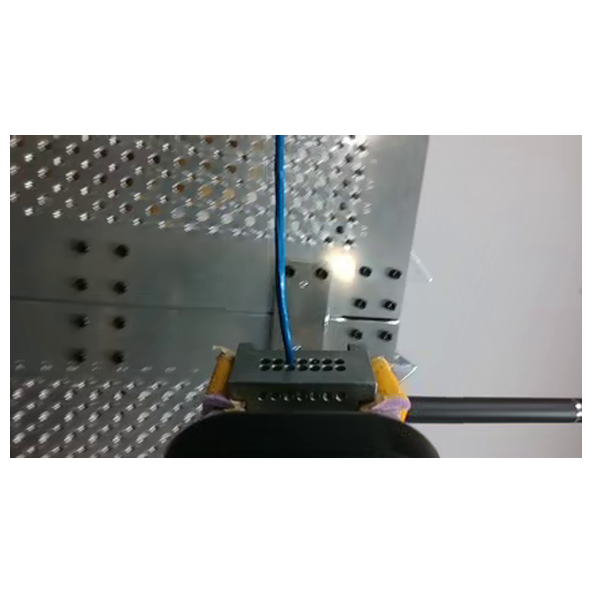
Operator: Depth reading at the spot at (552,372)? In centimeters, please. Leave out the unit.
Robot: 47.0
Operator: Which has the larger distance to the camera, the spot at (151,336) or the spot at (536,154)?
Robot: spot at (536,154)
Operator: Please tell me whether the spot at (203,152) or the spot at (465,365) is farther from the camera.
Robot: spot at (465,365)
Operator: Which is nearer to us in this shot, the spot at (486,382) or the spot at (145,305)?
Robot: spot at (145,305)
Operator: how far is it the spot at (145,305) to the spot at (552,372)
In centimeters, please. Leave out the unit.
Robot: 44.8
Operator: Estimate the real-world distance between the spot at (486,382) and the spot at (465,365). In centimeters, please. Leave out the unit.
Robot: 3.7
